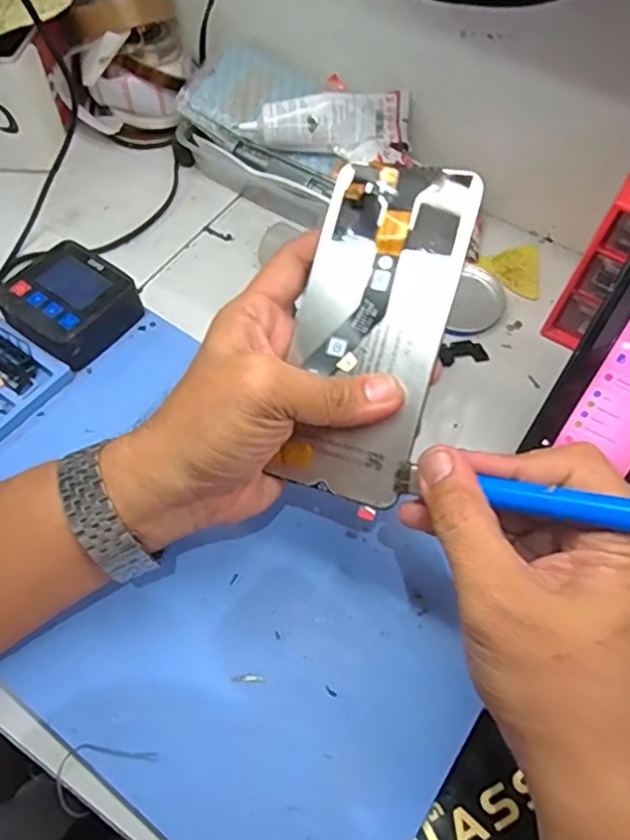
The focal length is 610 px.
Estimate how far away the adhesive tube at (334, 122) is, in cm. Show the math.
Opposite edges: (237, 126), (408, 126)
Actual size: about 12.7 cm
Size in the image = 408 - 237 = 171 px
Distance from the camera = focal length * actual size / size in the image = 610 * 12.7 / 171 = 45.3 cm
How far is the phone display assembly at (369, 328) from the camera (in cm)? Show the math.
Opposite edges: (411, 166), (327, 491)
Actual size: about 15.8 cm
Size in the image = sqrt((411 - 327)^2 + (491 - 166)^2) = 336 px
Distance from the camera = focal length * actual size / size in the image = 610 * 15.8 / 336 = 28.7 cm
